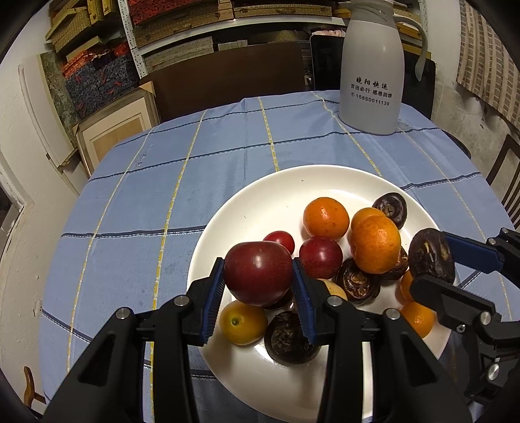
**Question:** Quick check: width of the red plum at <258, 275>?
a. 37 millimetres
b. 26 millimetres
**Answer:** a.

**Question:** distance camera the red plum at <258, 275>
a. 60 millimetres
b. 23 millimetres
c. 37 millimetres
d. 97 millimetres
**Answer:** d.

